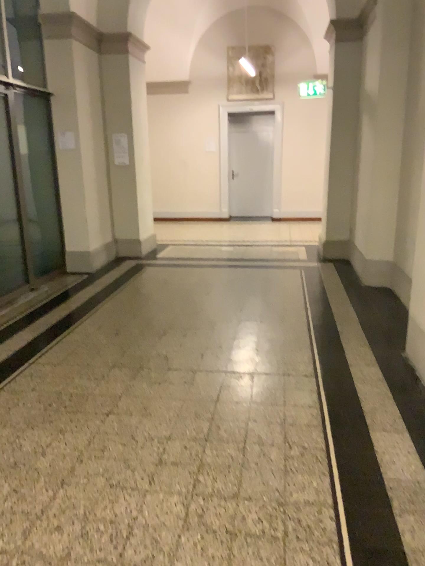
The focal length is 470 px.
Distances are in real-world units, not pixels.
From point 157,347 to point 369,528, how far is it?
2.14m

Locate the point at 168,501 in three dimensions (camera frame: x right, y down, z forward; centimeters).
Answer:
(-19, 96, 203)

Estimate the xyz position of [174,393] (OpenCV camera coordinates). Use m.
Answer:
(-0.23, 0.73, 2.94)

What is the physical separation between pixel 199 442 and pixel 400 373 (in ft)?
5.02

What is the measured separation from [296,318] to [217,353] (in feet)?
3.41

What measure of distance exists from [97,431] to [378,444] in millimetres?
1467

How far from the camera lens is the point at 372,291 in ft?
16.4

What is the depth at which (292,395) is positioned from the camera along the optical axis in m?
2.90

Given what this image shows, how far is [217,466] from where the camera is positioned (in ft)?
7.41

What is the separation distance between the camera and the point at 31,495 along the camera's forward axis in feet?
6.81

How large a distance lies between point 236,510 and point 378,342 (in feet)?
7.01

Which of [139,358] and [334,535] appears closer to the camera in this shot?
[334,535]

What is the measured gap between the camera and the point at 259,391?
2961 millimetres

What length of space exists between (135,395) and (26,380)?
2.61 feet

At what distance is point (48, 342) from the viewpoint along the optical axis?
3.78 m

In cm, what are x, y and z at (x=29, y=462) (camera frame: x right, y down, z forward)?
(-89, 91, 231)

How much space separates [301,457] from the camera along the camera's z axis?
230 cm

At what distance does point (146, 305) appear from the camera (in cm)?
473

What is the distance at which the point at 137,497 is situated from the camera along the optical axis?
6.74ft
